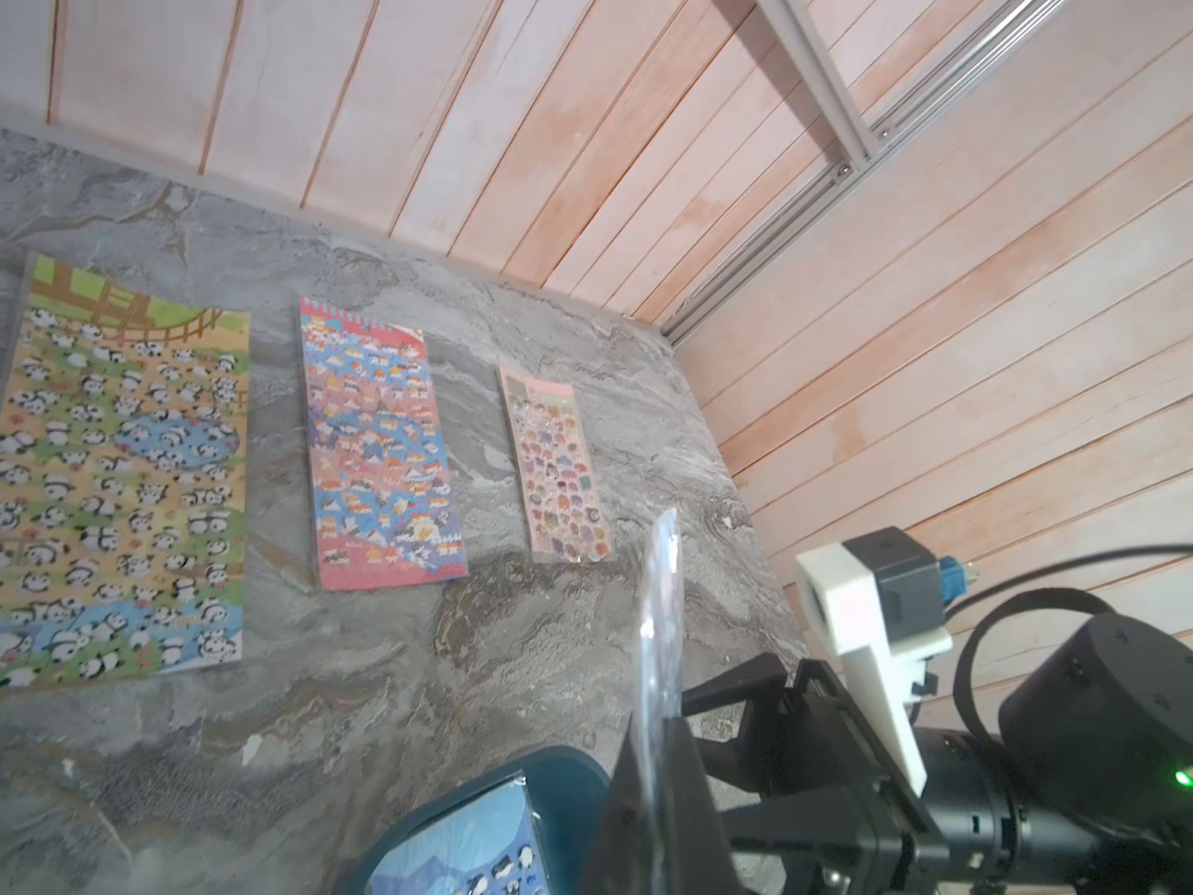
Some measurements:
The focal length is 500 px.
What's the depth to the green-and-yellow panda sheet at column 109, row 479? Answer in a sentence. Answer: The depth is 26.0 cm.
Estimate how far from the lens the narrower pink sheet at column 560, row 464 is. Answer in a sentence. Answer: I'd say 50.4 cm.
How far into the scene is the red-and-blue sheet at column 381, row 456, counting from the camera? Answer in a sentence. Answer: Its depth is about 37.2 cm.
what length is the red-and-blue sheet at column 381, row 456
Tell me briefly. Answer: Estimated 21.3 cm.
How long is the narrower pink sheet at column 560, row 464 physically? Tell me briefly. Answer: 18.9 cm, roughly.
